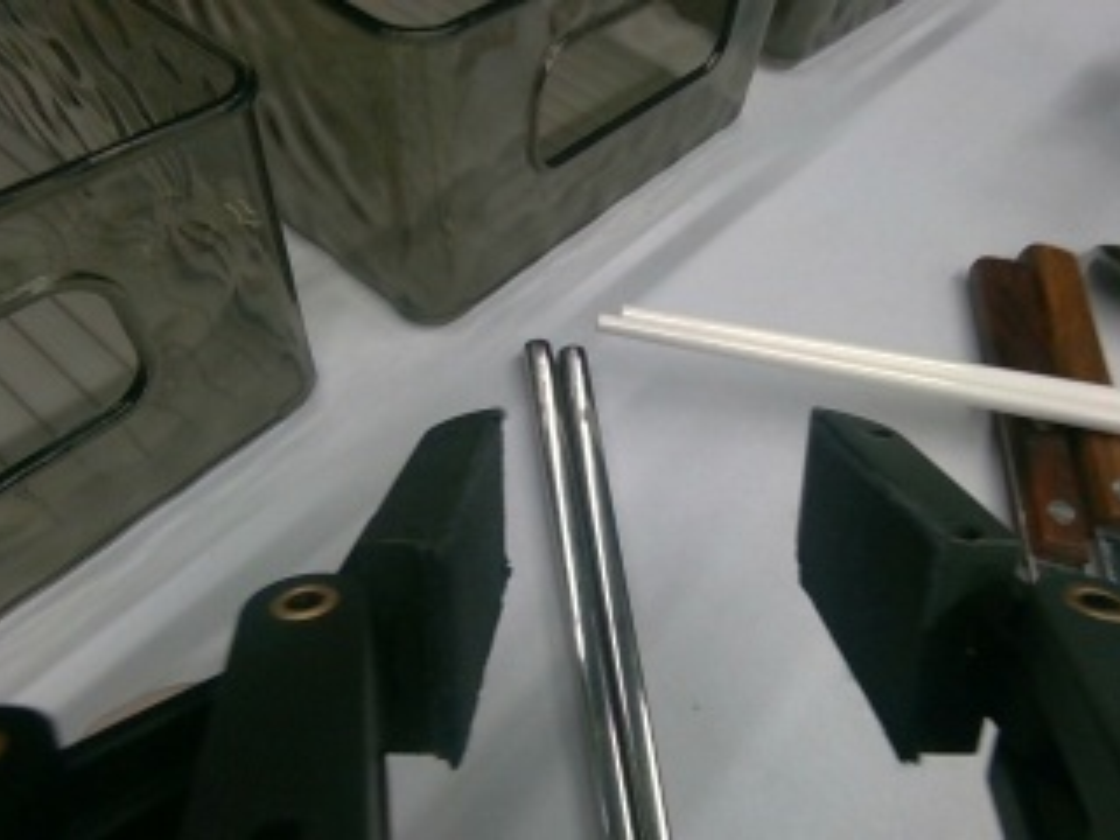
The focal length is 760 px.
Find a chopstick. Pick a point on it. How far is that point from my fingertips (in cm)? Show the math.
Where the fingertips would meet: at (652, 470), depth ~ 11.4 cm
Chopstick: at (610, 677), depth ~ 15.0 cm
Ahead = object depth - fingertip depth = 15.0 - 11.4 = 3.6 cm
Right of the fingertips ~ -0.5 cm
Down from the fingertips ~ 4.3 cm
Straight-line distance = sqrt(ahead**2 + right**2 + down**2) = sqrt(3.6**2 + (-0.5)**2 + 4.3**2) = 5.6 cm
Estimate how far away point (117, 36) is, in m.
0.140
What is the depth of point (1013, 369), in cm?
19.9
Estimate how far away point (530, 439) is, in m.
0.180
